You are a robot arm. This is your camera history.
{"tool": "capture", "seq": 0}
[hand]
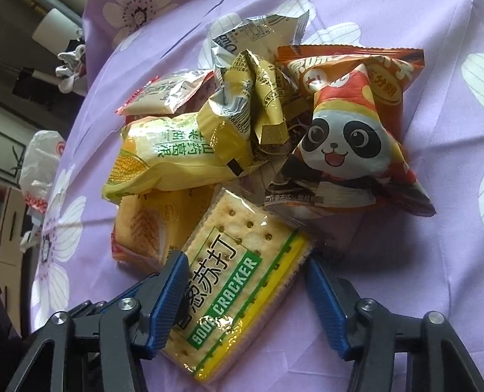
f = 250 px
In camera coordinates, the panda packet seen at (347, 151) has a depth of 3 inches.
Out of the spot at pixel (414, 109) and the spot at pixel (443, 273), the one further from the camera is the spot at pixel (414, 109).
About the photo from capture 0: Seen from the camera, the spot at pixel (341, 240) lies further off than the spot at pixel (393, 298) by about 1 inch.
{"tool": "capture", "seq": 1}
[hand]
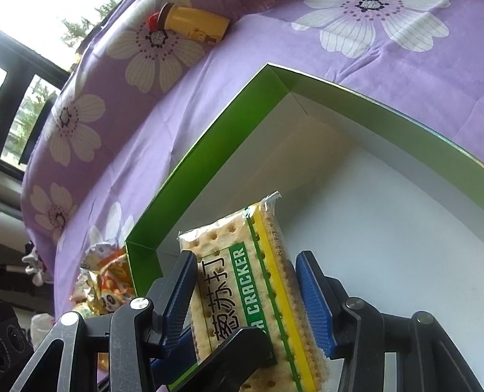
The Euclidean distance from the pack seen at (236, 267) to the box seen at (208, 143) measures 4 inches.
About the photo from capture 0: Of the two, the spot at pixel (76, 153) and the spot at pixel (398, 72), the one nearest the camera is the spot at pixel (398, 72).
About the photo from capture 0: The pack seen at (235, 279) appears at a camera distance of 4 inches.
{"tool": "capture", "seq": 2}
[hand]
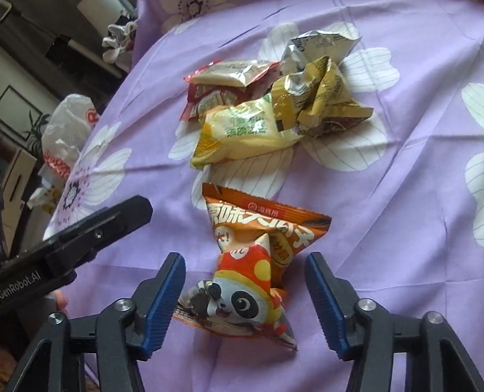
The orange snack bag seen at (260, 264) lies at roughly 4 inches from the camera.
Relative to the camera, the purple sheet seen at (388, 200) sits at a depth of 6 inches.
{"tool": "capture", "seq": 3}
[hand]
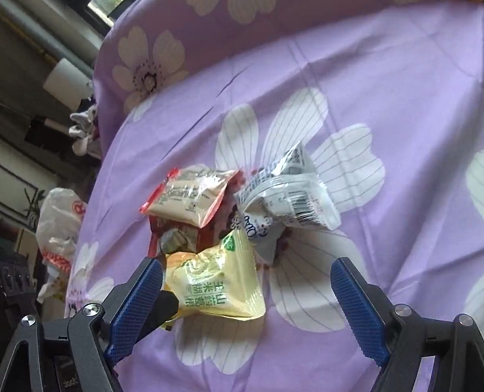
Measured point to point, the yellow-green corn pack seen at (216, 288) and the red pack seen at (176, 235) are 3 inches apart.
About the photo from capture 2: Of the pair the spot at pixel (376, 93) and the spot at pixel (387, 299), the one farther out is the spot at pixel (376, 93).
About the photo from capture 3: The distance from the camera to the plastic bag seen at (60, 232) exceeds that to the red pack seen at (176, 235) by 14 inches.
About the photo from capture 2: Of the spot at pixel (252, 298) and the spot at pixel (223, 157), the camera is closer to the spot at pixel (252, 298).
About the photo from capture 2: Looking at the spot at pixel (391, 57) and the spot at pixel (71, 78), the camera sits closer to the spot at pixel (391, 57).
